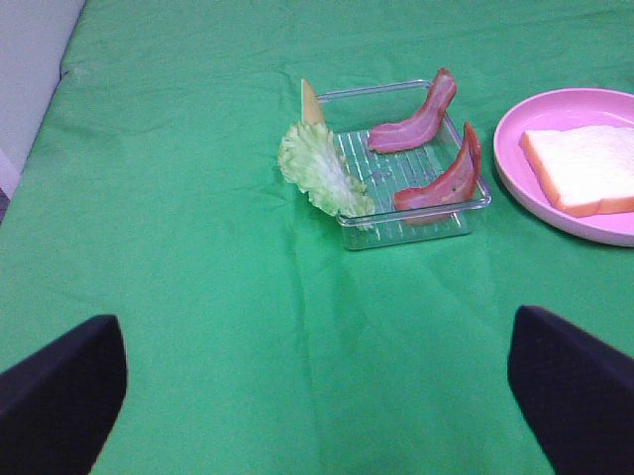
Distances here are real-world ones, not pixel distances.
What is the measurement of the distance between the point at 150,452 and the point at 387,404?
171 mm

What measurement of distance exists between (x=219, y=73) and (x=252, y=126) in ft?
0.425

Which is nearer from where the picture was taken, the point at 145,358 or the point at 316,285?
the point at 145,358

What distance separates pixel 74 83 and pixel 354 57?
381mm

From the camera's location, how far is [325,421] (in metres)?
0.353

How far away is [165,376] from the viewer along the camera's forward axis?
1.254ft

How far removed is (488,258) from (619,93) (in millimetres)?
256

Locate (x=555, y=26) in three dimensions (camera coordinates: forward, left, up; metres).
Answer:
(0.697, -0.339, 0.268)

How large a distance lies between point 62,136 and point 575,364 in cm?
62.4

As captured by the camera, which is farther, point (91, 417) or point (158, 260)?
point (158, 260)

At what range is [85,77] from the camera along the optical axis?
677 mm

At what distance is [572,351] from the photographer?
0.096 meters

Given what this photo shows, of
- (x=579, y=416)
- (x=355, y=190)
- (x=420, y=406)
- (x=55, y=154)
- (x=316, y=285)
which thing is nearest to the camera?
(x=579, y=416)

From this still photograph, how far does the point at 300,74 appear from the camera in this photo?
65.4 cm

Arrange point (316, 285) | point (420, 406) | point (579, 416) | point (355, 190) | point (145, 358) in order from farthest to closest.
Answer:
point (355, 190)
point (316, 285)
point (145, 358)
point (420, 406)
point (579, 416)

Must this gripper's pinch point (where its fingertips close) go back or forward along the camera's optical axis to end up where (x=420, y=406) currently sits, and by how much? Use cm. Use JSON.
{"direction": "forward", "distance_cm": 23.5}

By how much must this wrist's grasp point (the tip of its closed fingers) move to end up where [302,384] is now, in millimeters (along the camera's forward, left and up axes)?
(250, 9, -96)

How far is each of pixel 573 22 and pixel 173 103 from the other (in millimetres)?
568

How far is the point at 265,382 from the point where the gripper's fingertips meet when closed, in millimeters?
273

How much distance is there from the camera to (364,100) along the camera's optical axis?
1.882ft

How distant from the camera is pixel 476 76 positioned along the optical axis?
0.626 m

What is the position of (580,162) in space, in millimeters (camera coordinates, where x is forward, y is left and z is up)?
(472, -254, 51)

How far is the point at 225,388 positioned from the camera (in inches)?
14.69

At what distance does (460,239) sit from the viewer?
0.453 meters

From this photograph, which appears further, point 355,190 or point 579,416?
point 355,190

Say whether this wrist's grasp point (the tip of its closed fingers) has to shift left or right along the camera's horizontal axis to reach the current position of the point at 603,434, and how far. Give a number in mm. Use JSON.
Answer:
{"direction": "right", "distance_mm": 51}

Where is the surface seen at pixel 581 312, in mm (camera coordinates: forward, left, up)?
(397, -214, -78)
